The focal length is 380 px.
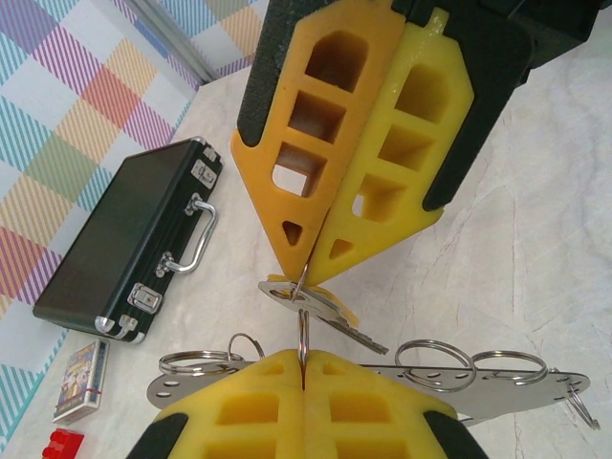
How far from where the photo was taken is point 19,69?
0.595 metres

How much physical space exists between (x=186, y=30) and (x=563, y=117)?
765 mm

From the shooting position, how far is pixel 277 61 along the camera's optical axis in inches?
2.97

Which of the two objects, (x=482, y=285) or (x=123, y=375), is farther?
(x=123, y=375)

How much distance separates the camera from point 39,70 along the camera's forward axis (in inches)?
24.36

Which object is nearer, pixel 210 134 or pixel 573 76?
pixel 573 76

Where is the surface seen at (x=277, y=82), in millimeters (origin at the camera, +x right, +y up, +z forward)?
(-5, 30, 77)

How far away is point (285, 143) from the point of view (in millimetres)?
82

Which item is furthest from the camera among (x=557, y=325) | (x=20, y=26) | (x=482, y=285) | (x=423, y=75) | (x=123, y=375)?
(x=20, y=26)

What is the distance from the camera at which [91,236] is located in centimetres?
56.0

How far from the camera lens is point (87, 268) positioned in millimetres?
513

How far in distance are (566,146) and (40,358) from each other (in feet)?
2.422

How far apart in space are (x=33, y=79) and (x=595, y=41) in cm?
76.5

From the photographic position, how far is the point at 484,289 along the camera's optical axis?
11.31 inches

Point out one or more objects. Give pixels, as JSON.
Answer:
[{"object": "long flat metal strip", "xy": [507, 384]}, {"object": "keyring", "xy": [302, 335]}, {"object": "keys", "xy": [335, 320]}]

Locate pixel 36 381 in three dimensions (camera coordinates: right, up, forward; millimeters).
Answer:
(-408, -233, 575)

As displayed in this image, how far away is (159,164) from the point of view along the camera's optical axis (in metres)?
0.569

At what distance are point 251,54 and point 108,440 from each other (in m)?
0.761
